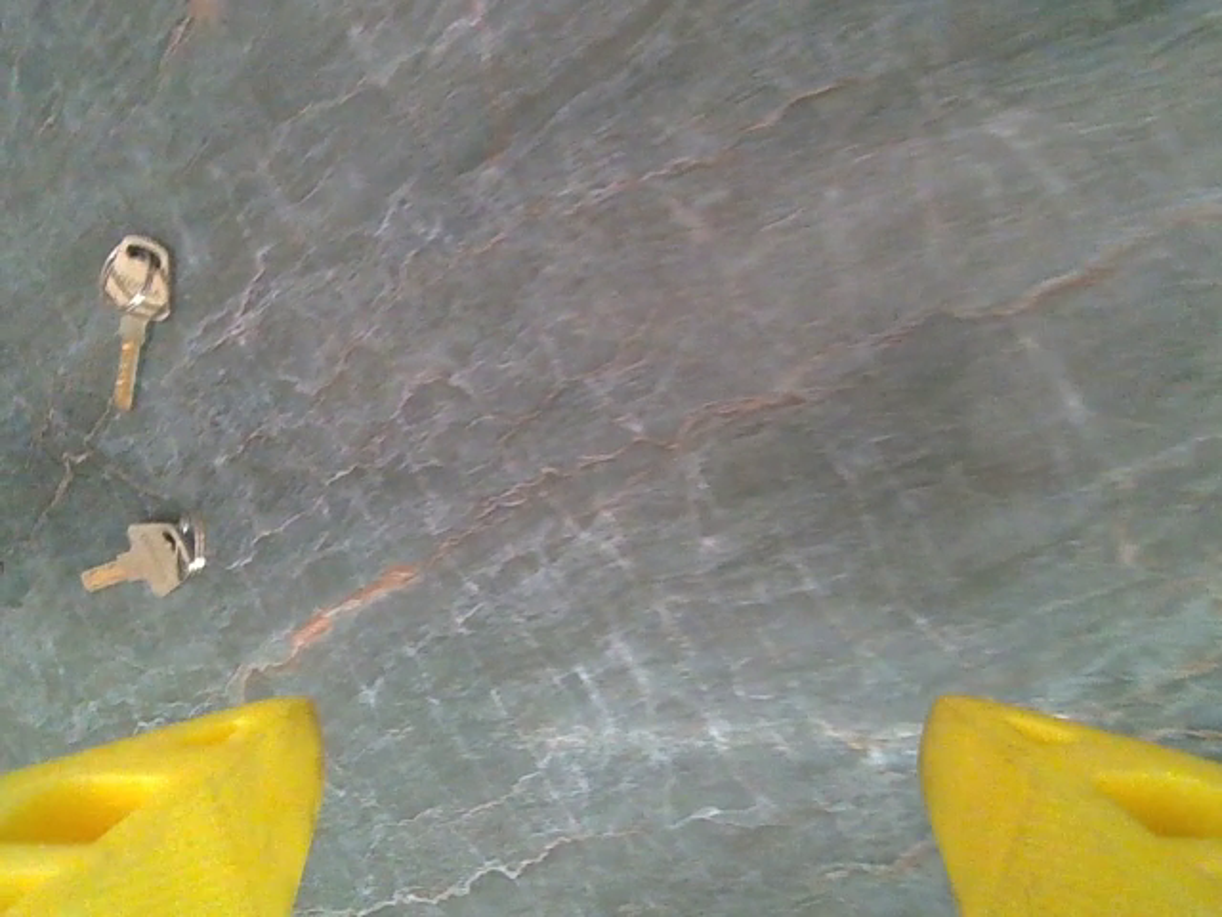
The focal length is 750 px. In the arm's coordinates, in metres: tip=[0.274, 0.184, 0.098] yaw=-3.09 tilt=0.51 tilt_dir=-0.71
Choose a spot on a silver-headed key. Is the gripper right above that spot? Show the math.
Silver-headed key: at (134, 281)
Going straight down, the gripper lands at: (758, 571)
Offset right in the image ≈ -0.185 m
Offset up in the image ≈ 0.073 m
Image right, in the arm's axes = (cos(yaw), sin(yaw)) = (cos(-3.09), sin(-3.09)) = (-0.999, -0.052)
Image up, in the arm's axes = (-sin(yaw), cos(yaw)) = (0.052, -0.999)
Move = offset right × image right + offset up × image up = -0.185 × (-0.999, -0.052) + 0.073 × (0.052, -0.999) = (0.189, -0.063) m
Goal = tip + move = (0.274, 0.184) + (0.189, -0.063) = (0.463, 0.121) m
Length of the move = √(0.189² + (-0.063)²) = 0.199 m
Lined up (within 0.02 m)? 0.199 ≥ 0.02, so no
